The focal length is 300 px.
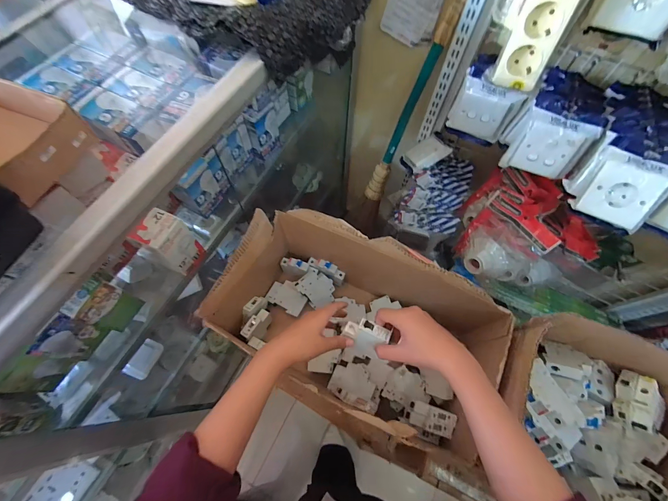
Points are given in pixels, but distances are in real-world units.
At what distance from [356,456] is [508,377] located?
3.175ft

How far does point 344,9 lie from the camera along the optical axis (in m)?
0.51

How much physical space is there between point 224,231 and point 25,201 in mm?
314

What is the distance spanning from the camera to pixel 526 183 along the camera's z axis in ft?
2.36

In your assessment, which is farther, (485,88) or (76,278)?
(485,88)

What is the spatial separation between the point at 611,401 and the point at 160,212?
76.1 cm

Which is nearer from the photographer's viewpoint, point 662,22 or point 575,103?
point 662,22

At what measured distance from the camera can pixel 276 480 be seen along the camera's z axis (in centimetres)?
136.7

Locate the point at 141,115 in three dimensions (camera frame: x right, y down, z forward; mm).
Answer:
(-312, -220, 491)

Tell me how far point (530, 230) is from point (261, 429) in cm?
114.1

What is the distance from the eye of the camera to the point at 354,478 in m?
1.13

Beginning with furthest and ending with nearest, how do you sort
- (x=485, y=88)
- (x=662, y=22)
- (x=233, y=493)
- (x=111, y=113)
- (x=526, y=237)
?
(x=526, y=237), (x=485, y=88), (x=111, y=113), (x=662, y=22), (x=233, y=493)

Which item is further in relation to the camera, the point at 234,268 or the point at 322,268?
the point at 322,268

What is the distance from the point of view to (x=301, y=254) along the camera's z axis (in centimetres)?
67.9

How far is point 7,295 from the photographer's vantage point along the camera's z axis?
0.30 metres

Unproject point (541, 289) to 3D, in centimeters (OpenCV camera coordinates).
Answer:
(77.4, 14.7, 113.1)

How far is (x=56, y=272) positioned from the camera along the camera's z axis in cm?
30.9

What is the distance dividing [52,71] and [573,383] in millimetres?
981

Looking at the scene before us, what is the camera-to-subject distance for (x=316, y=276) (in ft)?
2.10

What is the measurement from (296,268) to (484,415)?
0.43 m

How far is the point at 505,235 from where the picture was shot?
27.53 inches

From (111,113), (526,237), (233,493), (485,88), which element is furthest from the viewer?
(526,237)

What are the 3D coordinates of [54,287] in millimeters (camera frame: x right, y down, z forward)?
(-289, 39, 313)
